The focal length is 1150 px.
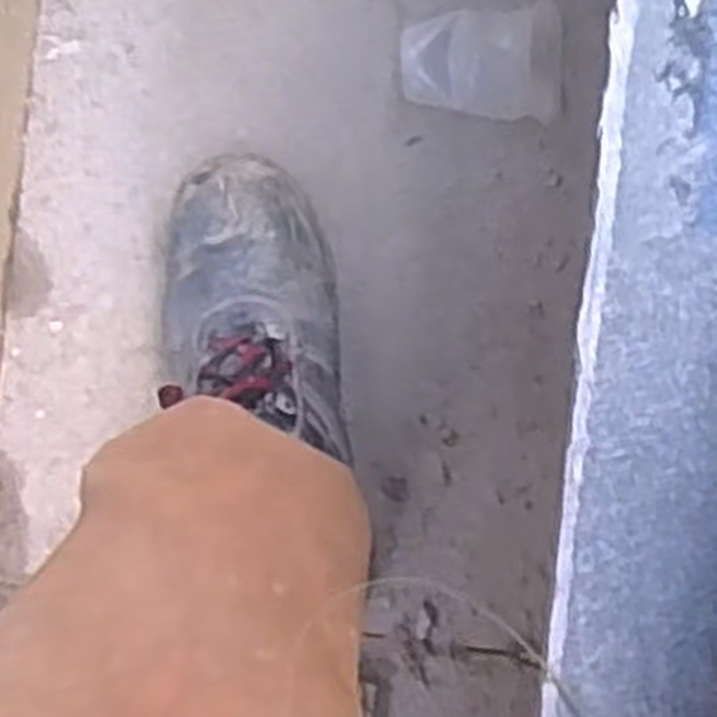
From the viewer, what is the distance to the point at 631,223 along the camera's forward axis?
1.238ft

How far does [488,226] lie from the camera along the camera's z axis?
2.479 ft

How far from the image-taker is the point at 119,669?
367 mm

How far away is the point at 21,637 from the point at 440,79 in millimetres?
458

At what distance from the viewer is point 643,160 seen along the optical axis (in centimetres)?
37.6

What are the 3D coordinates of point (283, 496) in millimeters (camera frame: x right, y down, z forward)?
(-32, 61, 513)

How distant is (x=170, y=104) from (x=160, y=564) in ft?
1.46

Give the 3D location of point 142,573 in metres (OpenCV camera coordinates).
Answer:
(-0.075, 0.075, 0.413)

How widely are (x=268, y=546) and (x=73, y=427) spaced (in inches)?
14.34

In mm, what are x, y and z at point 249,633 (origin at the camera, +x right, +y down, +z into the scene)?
(-39, 101, 431)

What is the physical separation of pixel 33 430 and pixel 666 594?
1.775 ft

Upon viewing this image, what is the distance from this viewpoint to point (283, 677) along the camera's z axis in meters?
0.43

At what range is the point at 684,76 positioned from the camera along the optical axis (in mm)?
373

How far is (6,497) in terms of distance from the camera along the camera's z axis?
0.81 meters

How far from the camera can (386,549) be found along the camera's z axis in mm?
770

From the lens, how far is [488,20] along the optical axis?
0.70 metres
